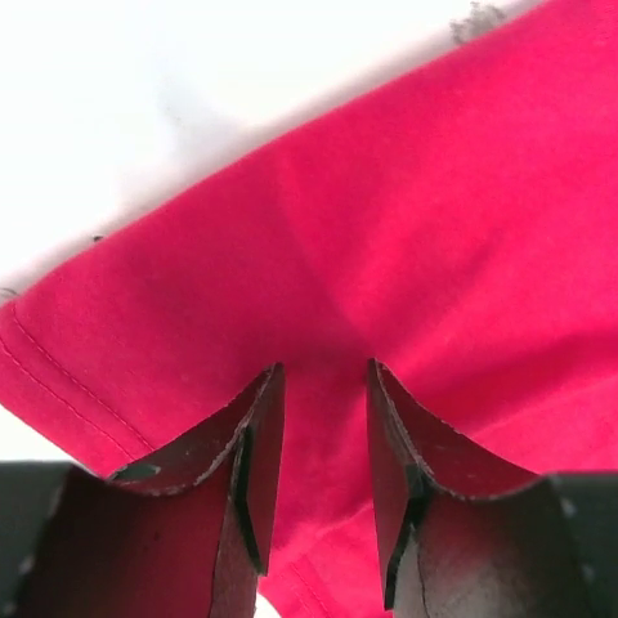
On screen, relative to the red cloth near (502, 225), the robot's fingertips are lower.
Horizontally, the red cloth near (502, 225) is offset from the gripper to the right.
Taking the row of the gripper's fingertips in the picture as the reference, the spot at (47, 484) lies below it.
